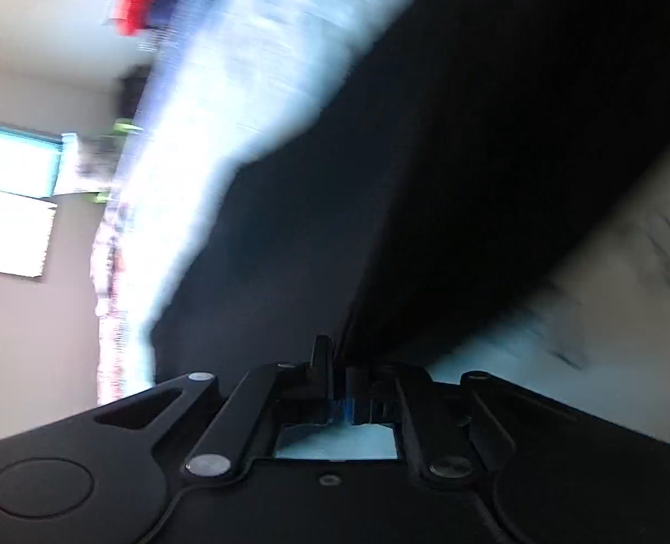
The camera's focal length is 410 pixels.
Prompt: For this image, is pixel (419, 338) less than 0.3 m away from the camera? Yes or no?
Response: Yes

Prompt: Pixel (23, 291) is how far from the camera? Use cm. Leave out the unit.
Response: 189.7

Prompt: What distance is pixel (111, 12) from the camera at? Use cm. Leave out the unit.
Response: 198.0

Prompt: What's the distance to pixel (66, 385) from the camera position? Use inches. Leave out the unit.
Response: 73.8

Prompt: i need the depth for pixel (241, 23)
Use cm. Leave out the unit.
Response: 47.9

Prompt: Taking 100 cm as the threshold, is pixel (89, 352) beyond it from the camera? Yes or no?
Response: Yes

